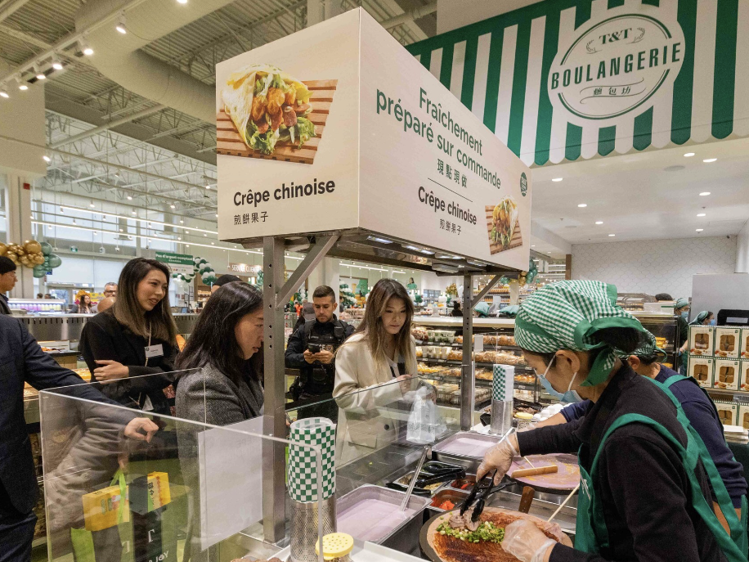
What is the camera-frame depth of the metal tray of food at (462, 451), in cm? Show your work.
Edge pixels: (433, 446), (494, 445)
Real size across the view ≈ 34.2 cm
Size in the image = sqrt((494 - 433)^2 + (446 - 445)^2) = 61 px
Focal length ≈ 460 px
Depth = focal length * real size / size in the image = 460 * 34.2 / 61 = 257.9 cm
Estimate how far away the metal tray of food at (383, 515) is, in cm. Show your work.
Edge pixels: (336, 503), (422, 525)
Real size across the view ≈ 35.3 cm
Size in the image = sqrt((422 - 336)^2 + (525 - 503)^2) = 89 px
Depth = focal length * real size / size in the image = 460 * 35.3 / 89 = 182.4 cm
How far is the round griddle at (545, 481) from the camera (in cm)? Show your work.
Edge pixels: (510, 469), (579, 470)
Real size across the view ≈ 32.4 cm
Size in the image = sqrt((579 - 510)^2 + (470 - 469)^2) = 69 px
Depth = focal length * real size / size in the image = 460 * 32.4 / 69 = 216.0 cm
